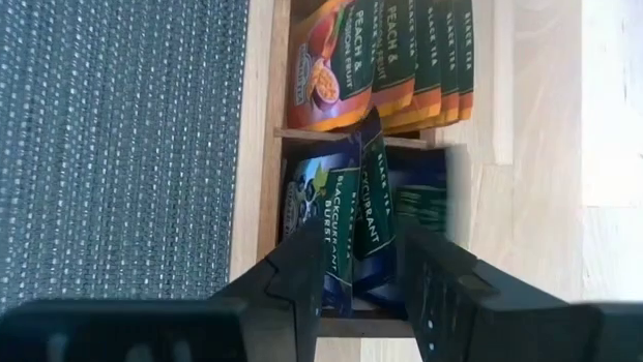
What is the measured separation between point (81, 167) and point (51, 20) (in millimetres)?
86

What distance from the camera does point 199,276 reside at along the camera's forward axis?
18.3 cm

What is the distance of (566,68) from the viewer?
0.22m

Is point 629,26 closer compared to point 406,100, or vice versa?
point 406,100

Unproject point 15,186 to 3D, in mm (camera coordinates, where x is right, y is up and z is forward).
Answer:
(-162, -3, 177)

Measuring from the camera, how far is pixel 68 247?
0.18 metres

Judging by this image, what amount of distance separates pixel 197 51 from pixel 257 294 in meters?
0.18

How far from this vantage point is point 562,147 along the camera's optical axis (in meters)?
0.22

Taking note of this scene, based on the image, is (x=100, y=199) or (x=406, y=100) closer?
(x=406, y=100)

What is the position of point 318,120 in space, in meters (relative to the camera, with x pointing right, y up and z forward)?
(-0.001, 0.028, 0.158)

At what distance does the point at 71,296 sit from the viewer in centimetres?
17.4

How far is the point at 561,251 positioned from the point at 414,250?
0.599 feet

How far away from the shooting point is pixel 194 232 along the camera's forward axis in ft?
0.61

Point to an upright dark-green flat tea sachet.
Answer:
(372, 205)

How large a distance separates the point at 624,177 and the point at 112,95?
12.66 inches

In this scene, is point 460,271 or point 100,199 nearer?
point 460,271

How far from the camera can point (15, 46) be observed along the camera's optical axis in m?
0.18

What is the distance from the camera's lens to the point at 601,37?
0.22 metres
